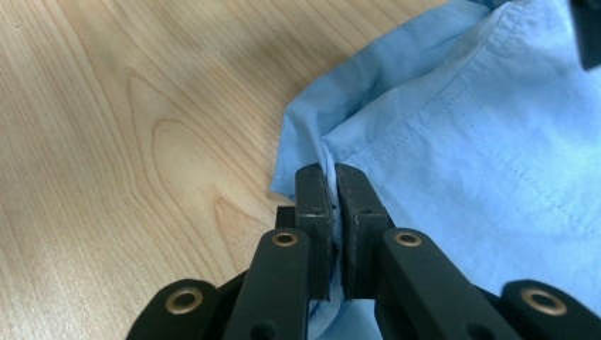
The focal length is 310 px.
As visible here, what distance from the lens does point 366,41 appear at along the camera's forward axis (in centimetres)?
15.0

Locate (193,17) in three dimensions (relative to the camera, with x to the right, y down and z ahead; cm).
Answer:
(-5.2, -7.4, 15.0)

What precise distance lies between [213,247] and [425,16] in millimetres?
134

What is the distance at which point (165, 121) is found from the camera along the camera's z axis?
0.414 ft

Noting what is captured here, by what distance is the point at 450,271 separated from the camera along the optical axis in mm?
59

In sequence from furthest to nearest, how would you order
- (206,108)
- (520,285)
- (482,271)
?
(206,108)
(482,271)
(520,285)

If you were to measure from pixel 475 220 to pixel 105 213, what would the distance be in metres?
0.12

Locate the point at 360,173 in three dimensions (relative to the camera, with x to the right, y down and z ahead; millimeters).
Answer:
(19, 1, 95)

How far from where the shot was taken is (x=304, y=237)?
0.233 feet

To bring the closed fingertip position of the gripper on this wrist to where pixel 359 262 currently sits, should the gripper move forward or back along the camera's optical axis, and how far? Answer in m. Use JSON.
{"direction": "back", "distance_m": 0.036}

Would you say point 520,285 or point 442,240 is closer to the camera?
point 520,285

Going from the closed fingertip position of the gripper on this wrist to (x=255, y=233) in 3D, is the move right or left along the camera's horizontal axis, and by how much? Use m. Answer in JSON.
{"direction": "left", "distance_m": 0.025}

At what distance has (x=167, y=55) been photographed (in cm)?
14.0

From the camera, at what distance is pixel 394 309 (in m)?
0.06

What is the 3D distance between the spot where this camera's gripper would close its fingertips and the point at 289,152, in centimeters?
2.0

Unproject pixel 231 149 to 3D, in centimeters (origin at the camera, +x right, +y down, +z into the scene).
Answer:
(-2.7, -0.8, 12.3)

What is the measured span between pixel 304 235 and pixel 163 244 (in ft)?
0.20

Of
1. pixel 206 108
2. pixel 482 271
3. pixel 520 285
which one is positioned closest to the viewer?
pixel 520 285

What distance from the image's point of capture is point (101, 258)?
10.4 centimetres

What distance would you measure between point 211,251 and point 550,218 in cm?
11.1

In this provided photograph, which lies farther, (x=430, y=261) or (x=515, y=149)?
(x=515, y=149)

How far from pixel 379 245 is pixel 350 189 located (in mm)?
19

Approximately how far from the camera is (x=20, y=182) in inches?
4.44

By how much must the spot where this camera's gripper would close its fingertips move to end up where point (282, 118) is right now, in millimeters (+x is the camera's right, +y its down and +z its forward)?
(-15, -26, 5)

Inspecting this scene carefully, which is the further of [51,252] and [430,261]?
[51,252]

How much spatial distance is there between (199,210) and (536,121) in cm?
12.5

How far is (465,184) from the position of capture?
9.9 cm
